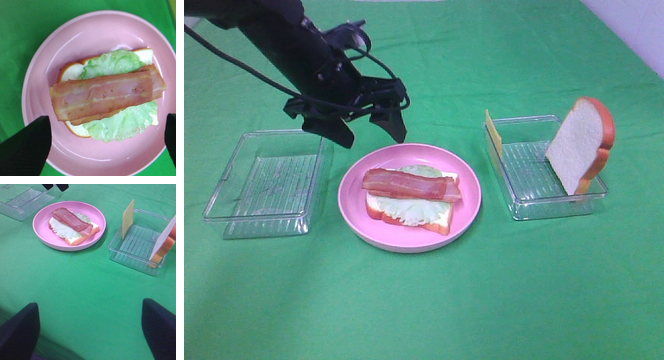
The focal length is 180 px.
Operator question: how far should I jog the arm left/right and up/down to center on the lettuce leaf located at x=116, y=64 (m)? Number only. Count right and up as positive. 0.012, 0.012
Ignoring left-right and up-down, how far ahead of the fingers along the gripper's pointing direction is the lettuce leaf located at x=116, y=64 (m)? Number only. 0.113
